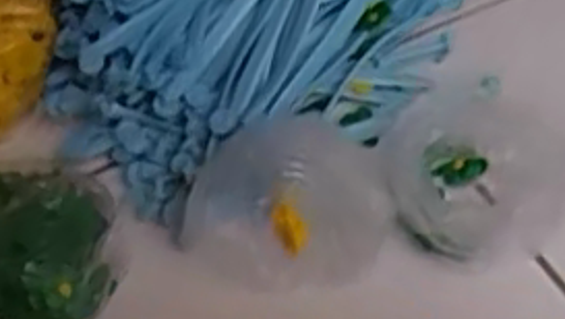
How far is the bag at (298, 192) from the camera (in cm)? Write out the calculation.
Opposite edges: (181, 215), (393, 213)
True size ≈ 10.7 cm
Size in the image = √((393 - 181)² + (215 - 213)²) = 212 px
Focal length ≈ 1180 px
Distance from the camera = focal length × true size / size in the image = 1180 × 10.7 / 212 = 59.6 cm
